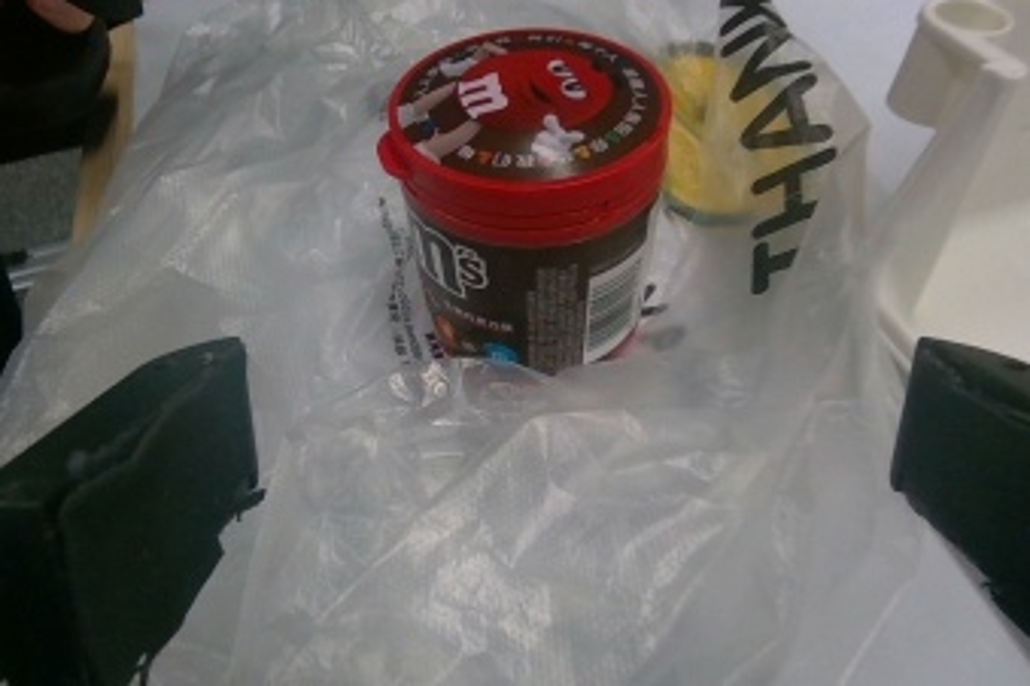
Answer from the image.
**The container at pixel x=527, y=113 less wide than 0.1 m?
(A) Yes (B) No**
(A)

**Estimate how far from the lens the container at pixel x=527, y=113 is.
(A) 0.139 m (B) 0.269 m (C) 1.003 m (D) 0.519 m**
(A)

